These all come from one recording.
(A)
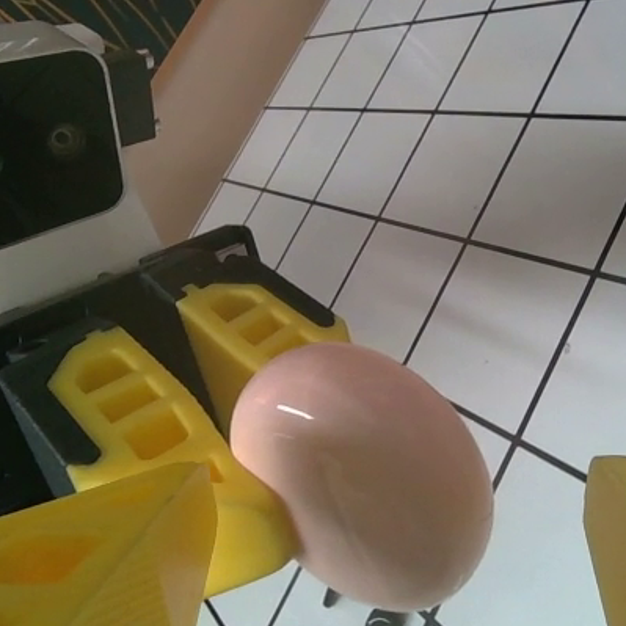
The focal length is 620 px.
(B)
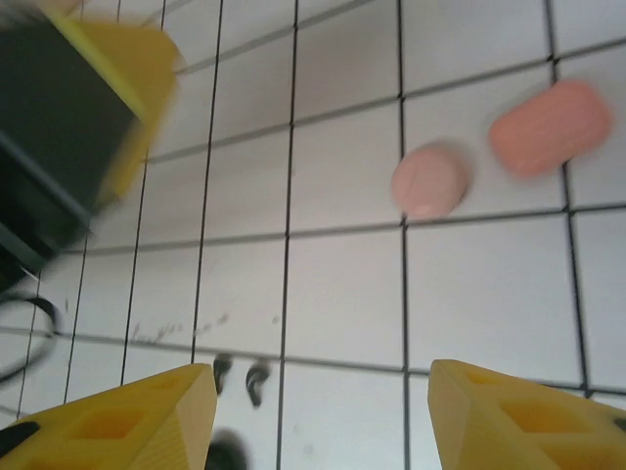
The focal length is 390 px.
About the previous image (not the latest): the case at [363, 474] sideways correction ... left by 0.006 meters
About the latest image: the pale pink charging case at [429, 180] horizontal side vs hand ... right
